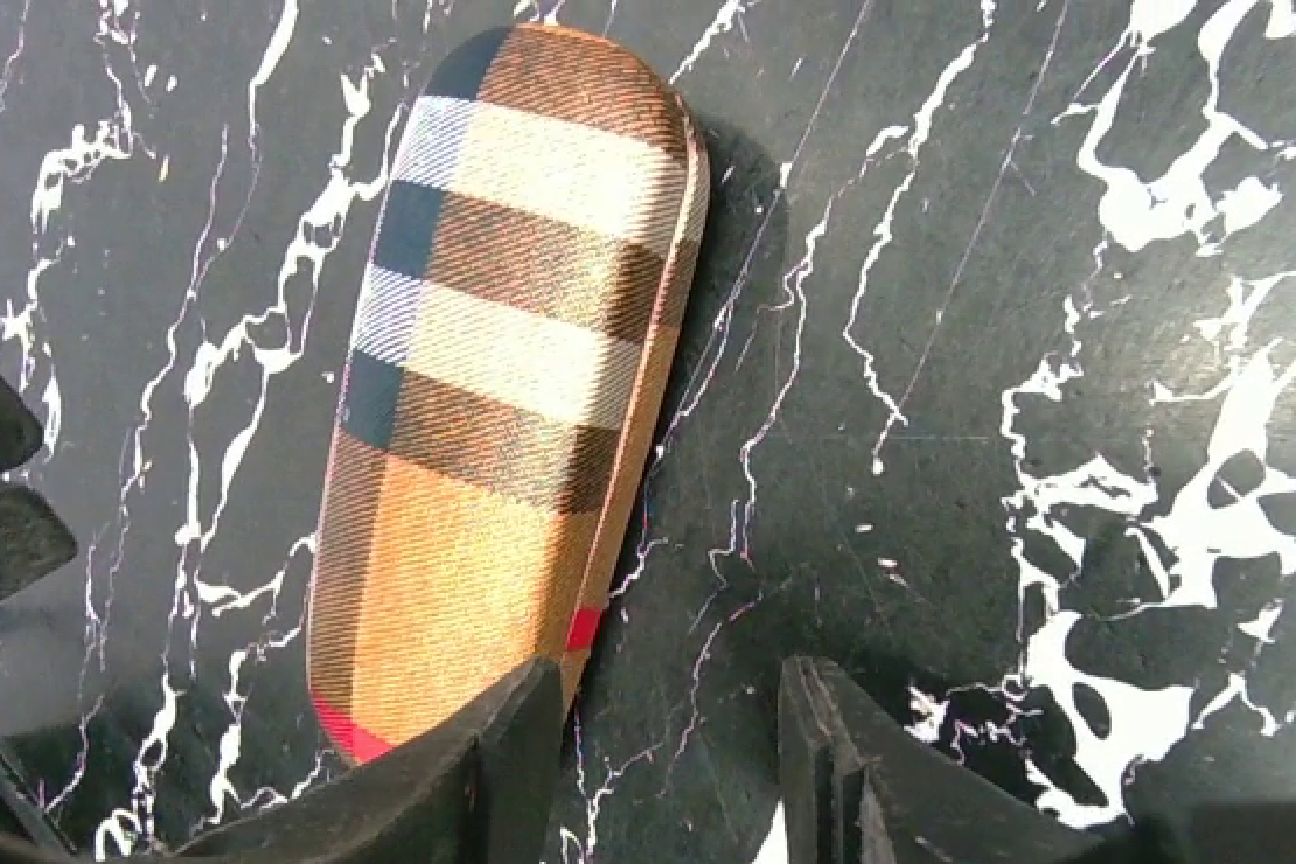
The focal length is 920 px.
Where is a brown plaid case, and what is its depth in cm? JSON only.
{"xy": [521, 302], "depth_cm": 16.3}
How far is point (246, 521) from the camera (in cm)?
26.3
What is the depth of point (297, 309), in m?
0.246
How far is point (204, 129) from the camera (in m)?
0.262
